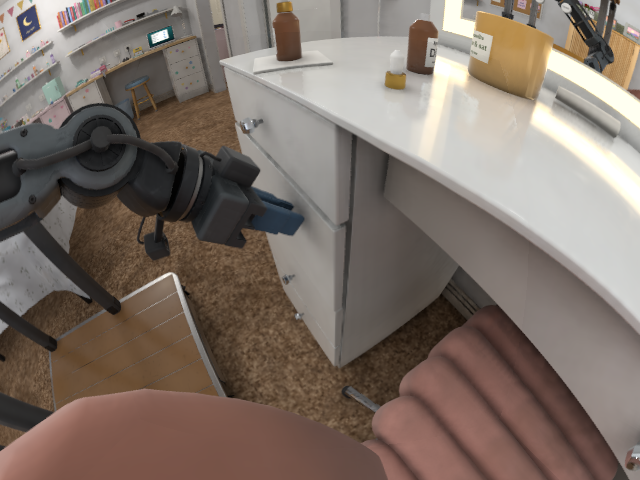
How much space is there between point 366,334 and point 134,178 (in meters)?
0.613

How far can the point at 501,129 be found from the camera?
153 millimetres

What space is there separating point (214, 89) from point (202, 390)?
304.1cm

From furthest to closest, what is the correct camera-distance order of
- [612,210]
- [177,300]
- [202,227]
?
[177,300] → [202,227] → [612,210]

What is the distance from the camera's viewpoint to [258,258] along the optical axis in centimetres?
108.2

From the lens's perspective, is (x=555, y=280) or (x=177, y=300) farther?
(x=177, y=300)

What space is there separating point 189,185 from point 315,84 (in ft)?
0.449

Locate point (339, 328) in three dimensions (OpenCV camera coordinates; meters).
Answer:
(0.037, 0.166, 0.480)

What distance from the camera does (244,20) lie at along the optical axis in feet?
3.875

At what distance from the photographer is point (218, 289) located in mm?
992

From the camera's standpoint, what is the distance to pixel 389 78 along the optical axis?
189 mm

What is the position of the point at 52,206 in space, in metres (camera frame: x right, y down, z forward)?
(-0.208, -0.026, 0.130)

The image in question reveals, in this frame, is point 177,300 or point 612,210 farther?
point 177,300

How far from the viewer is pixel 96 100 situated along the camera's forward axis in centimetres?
188.3

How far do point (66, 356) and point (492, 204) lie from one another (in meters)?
1.287

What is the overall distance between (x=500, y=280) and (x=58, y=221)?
4.783ft

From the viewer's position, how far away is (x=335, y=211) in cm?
24.1

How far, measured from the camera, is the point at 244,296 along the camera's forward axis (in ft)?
3.181

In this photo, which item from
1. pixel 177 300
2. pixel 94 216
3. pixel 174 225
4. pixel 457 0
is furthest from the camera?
pixel 94 216

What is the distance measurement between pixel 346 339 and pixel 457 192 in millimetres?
507

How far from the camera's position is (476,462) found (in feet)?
0.565

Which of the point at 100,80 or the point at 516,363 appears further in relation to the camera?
the point at 100,80

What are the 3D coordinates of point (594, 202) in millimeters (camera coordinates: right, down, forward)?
(175, -24, 103)
